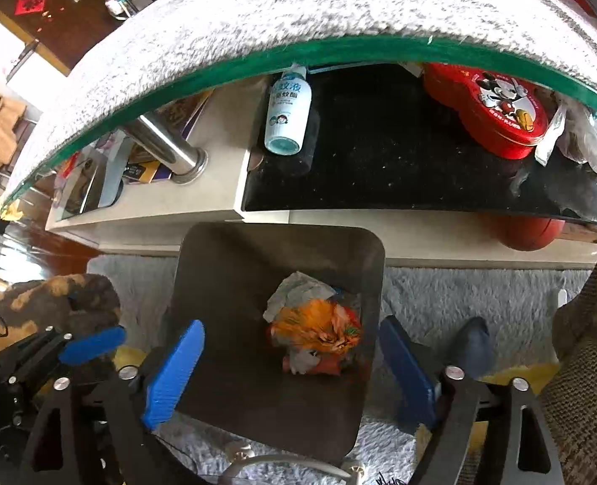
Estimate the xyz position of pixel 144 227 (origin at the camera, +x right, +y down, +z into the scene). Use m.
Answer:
(-0.229, -0.024, 0.338)

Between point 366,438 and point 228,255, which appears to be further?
point 366,438

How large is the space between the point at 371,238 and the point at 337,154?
0.098m

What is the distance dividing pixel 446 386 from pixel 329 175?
0.206 metres

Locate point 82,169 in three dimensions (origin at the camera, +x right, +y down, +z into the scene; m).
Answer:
(-0.424, -0.151, 0.365)

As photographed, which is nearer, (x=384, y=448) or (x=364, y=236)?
(x=364, y=236)

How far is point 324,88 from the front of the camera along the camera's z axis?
0.905ft

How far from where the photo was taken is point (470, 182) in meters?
0.202

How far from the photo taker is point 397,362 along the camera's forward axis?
0.308 ft

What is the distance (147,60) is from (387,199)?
0.210m

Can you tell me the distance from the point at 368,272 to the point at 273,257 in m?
0.078

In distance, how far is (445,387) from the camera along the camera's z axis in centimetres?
6.9

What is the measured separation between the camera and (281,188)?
0.250 m

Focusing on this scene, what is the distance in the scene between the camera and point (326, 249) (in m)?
0.203

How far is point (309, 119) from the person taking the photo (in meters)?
0.265

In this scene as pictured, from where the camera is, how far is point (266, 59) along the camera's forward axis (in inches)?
2.79

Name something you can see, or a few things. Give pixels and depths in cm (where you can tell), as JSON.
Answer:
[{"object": "red Mickey tin", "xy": [495, 111]}, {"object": "dark metal trash bin", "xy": [214, 280], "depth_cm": 22.1}, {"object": "orange wrapper", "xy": [319, 325]}, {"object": "white spray bottle", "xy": [287, 116], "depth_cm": 22.9}]

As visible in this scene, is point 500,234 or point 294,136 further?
point 500,234
